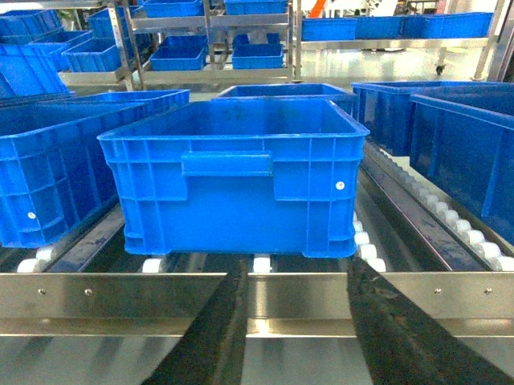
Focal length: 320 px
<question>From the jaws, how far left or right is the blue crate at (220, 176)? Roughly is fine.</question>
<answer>2 in left</answer>
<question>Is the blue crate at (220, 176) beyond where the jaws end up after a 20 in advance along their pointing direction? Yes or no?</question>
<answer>no</answer>
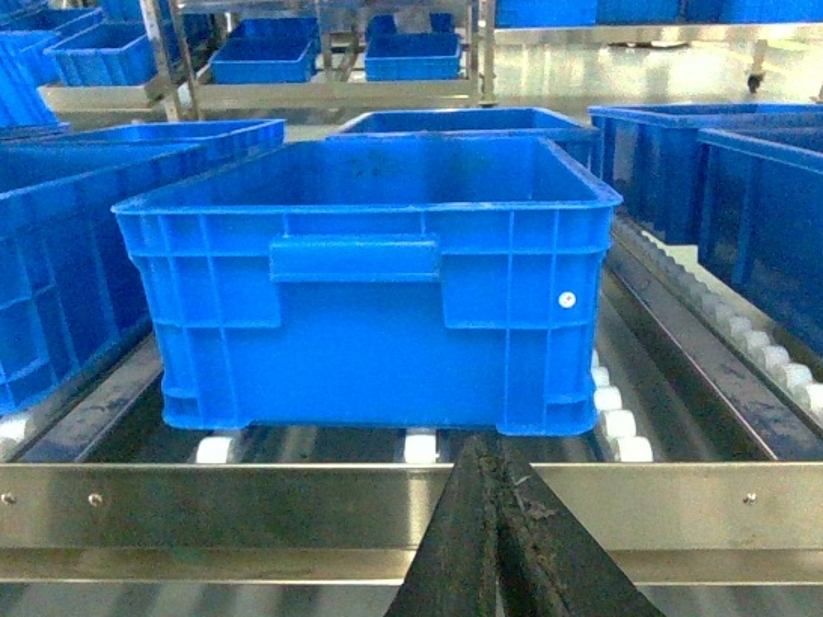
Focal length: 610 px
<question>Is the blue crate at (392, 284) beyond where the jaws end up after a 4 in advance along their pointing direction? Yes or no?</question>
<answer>yes</answer>
